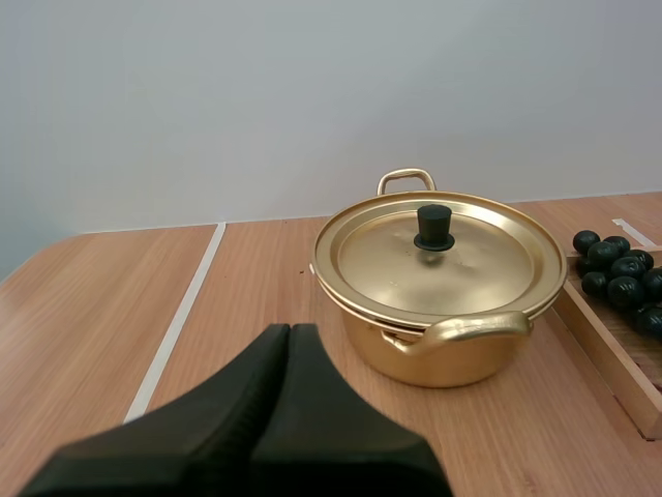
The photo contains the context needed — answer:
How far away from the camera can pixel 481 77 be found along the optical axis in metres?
0.416

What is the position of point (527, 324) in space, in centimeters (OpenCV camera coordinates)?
(9.1, 3.7, 19.3)

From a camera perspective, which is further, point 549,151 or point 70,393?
point 549,151

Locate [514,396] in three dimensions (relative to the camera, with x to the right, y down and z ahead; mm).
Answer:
(115, 97, 260)

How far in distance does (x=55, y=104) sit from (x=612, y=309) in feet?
1.846

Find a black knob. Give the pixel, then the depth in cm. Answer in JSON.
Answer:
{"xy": [432, 225], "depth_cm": 26.4}

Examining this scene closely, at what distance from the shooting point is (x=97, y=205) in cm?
49.0

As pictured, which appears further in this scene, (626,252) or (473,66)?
(473,66)

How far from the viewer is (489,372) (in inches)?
10.20

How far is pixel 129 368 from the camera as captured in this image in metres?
0.305

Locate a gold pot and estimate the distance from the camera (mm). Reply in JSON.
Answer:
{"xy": [446, 358], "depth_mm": 237}

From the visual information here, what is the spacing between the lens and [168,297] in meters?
0.378

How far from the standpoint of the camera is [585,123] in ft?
1.452

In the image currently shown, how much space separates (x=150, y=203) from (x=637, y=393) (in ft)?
1.636

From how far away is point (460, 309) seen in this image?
0.232 meters

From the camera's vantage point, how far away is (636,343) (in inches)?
10.95

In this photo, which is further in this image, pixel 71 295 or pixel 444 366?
pixel 71 295

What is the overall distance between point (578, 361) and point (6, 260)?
66.5 cm

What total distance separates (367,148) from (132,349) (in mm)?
309
